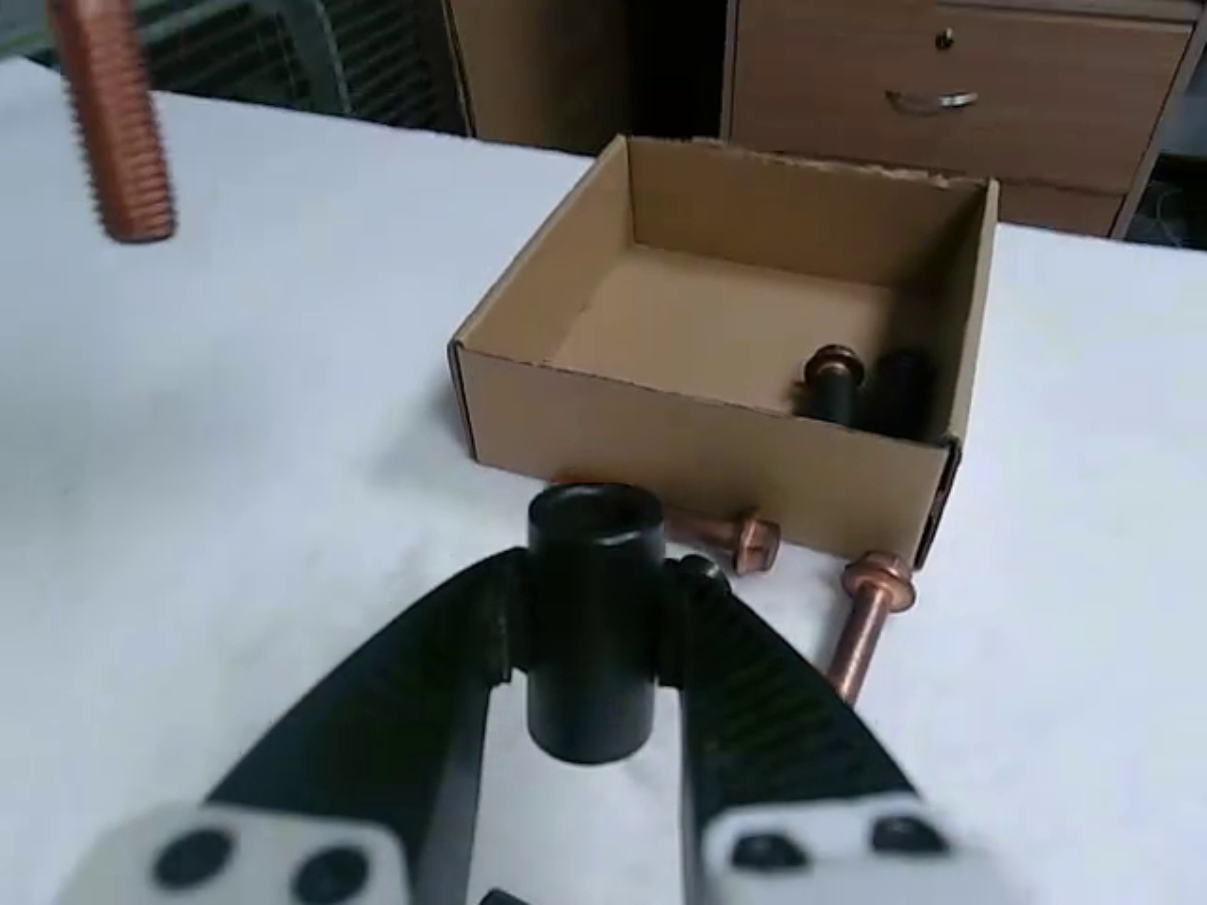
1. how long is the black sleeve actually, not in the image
45 millimetres.
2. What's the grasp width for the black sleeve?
21 millimetres.
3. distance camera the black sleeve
128 millimetres.
